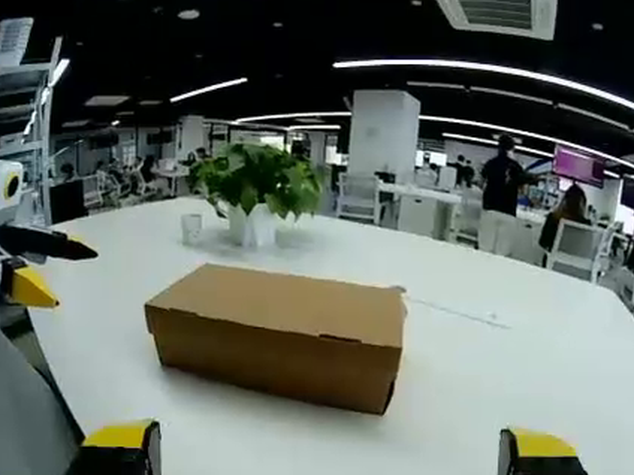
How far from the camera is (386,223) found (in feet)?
11.961

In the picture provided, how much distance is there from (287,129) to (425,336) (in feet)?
19.350

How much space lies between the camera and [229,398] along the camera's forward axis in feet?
1.023

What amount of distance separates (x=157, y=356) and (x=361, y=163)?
18.486 feet

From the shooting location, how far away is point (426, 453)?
0.243 metres

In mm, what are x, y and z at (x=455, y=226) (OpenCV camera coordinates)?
(1441, -147, 3100)

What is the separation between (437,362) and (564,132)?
22.503 feet

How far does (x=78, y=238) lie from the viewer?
0.963 meters

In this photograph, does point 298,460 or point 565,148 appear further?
point 565,148

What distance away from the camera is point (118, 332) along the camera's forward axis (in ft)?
1.357

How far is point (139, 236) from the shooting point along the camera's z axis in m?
0.991

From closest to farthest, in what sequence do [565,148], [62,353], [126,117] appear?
[62,353], [565,148], [126,117]

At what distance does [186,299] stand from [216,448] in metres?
0.179

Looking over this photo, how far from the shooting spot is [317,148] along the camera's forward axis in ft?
19.132

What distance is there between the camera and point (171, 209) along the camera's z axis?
152.5 centimetres

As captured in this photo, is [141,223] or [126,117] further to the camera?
[126,117]

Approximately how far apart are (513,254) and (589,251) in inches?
32.51

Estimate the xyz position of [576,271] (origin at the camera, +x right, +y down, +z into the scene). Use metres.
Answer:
(2.135, 0.193, 1.960)

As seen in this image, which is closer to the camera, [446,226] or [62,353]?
[62,353]

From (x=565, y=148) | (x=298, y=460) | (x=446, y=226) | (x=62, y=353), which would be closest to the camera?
(x=298, y=460)

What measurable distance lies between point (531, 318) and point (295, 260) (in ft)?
1.886

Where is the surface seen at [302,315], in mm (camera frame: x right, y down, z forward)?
(-15, 84, 331)

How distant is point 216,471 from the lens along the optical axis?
21.3 cm
